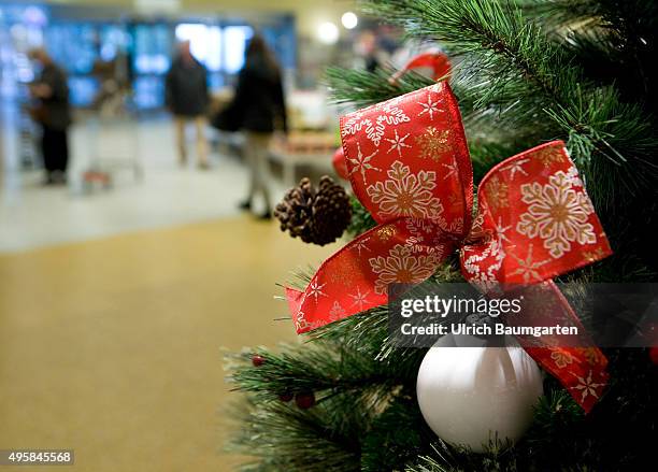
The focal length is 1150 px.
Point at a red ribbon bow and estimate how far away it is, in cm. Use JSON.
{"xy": [441, 220], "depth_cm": 70.0}
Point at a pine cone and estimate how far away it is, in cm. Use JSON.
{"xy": [315, 212], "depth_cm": 80.0}
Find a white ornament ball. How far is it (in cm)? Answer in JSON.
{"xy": [477, 392], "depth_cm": 71.1}
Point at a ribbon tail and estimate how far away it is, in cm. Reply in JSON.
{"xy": [363, 274], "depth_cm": 71.3}
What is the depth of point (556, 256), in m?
0.652
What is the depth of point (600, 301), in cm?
70.9
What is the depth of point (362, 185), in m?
0.694
